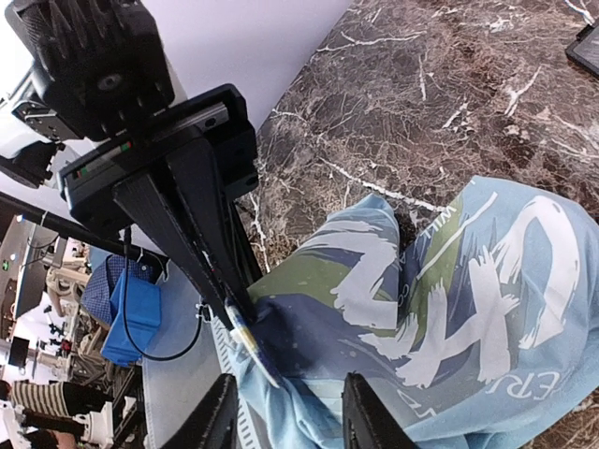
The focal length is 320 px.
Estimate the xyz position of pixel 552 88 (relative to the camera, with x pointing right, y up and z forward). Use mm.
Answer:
(244, 127, 210)

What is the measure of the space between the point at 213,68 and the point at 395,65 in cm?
38.2

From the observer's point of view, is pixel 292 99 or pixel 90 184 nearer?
pixel 90 184

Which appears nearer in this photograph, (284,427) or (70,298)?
(284,427)

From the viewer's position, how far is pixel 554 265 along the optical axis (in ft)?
0.471

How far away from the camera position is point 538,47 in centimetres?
22.7

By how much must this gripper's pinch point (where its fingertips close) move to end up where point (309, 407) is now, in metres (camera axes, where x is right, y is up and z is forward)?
(0.008, -0.028, 0.031)

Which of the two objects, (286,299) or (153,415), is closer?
(286,299)

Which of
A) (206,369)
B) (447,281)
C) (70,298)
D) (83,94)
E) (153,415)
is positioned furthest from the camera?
(70,298)

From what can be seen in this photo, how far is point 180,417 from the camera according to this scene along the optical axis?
50.5cm

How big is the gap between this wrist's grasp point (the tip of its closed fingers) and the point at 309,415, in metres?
0.042

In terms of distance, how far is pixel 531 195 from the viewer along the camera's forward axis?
17.9 cm

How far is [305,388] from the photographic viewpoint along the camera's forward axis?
5.04 inches

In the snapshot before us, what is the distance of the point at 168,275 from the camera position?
0.781 meters

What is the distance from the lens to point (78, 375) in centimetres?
246.2

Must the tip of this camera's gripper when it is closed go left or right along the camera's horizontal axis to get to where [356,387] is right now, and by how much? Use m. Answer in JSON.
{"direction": "right", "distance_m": 0.018}

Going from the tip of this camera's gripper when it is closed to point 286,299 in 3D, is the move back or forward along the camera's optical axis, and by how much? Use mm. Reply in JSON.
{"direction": "forward", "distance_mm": 50}

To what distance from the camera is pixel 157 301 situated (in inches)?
29.93

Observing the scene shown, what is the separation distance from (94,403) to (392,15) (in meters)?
3.147

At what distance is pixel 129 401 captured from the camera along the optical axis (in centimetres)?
69.6

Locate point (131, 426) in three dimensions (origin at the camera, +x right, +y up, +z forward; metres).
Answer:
(-0.424, -0.535, 0.665)

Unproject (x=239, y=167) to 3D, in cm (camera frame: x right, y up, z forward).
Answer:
(-3.0, 3.3, 18.4)

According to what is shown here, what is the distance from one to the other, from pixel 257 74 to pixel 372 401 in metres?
0.679

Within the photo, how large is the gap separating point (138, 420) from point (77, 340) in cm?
281.8

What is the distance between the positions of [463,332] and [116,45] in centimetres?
22.9

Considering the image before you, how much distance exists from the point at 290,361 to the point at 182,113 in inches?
5.00

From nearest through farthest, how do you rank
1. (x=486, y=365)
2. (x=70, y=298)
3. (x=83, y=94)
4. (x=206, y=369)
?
(x=83, y=94)
(x=486, y=365)
(x=206, y=369)
(x=70, y=298)
